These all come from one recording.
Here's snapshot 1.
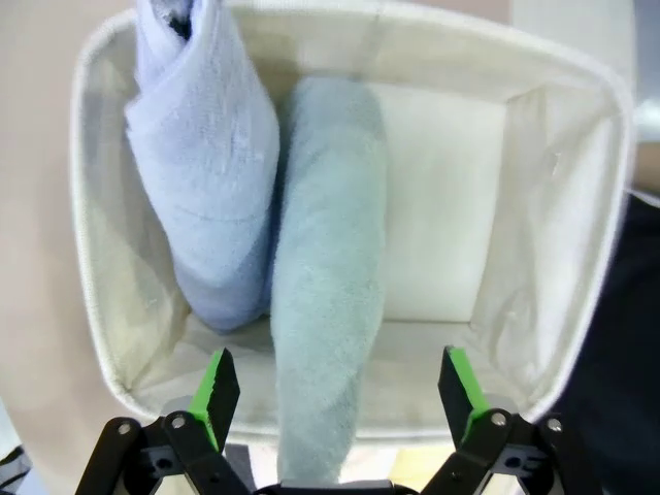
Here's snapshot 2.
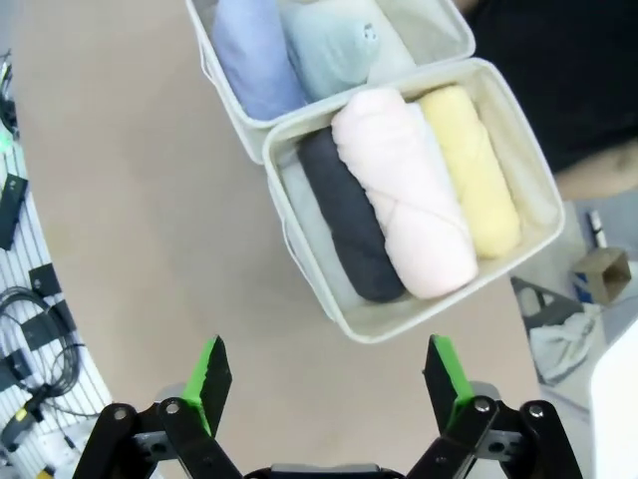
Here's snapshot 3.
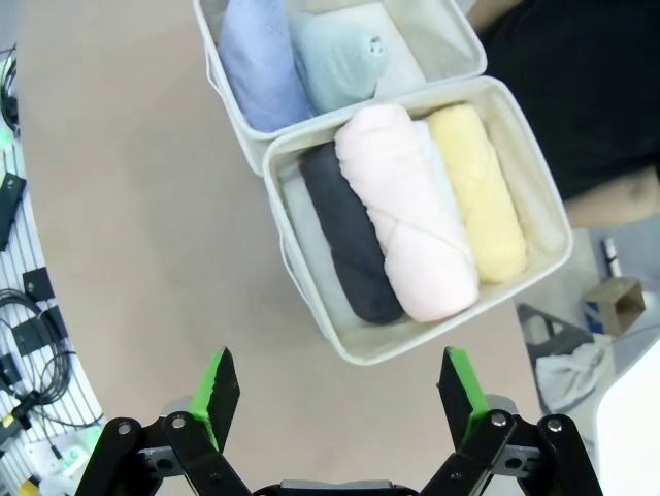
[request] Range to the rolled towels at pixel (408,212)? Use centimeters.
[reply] 33.9cm
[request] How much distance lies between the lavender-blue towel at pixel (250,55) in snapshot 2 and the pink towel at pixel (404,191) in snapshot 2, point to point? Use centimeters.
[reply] 21.8cm
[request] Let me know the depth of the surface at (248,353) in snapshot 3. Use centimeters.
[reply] 45.0cm
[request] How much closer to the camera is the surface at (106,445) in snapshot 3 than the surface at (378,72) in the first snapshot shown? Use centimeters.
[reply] 16.3cm
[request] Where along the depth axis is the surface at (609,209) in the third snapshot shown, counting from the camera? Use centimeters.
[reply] 44.1cm
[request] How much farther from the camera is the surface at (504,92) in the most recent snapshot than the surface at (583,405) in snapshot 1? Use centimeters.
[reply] 7.6cm
